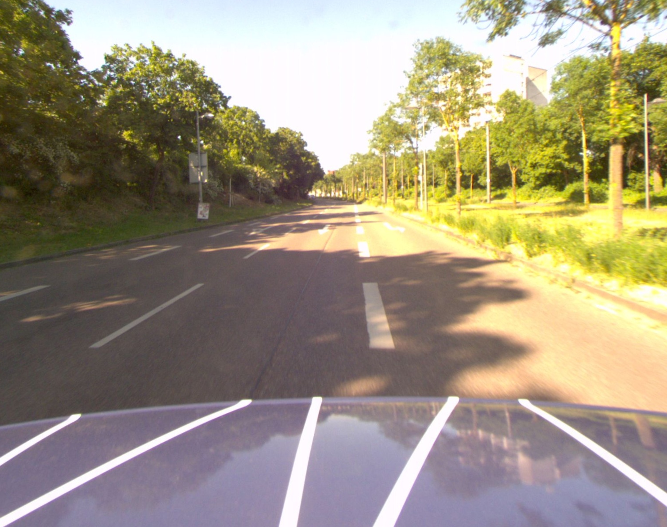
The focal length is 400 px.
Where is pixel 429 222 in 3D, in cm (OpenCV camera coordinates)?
(424, -190, 1816)

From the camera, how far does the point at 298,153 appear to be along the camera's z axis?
2186 inches

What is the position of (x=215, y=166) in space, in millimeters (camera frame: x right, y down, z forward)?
(-9927, -8103, 32412)

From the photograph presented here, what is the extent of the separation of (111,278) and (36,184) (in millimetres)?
11938

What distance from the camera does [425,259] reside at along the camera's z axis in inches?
399

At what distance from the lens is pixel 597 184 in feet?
141

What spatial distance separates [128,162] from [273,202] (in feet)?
74.3

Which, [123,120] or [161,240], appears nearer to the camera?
[161,240]

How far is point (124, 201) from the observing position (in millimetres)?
21525

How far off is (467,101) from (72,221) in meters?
17.6

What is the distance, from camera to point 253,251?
12.4 meters

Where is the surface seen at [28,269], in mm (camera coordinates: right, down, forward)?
(-7908, 141, 10251)

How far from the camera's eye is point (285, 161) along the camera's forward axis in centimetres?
5001

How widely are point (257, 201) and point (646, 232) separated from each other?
109 ft

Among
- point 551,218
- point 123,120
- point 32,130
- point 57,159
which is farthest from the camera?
point 551,218

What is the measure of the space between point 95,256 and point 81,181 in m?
12.4

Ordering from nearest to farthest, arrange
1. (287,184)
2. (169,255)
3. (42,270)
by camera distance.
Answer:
(42,270) → (169,255) → (287,184)

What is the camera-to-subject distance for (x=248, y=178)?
41.5 m

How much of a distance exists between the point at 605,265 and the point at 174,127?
2048 centimetres

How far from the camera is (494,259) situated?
371 inches

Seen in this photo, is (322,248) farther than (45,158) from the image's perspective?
No

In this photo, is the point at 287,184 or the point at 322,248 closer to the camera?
the point at 322,248

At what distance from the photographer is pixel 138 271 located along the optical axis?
9.60 metres
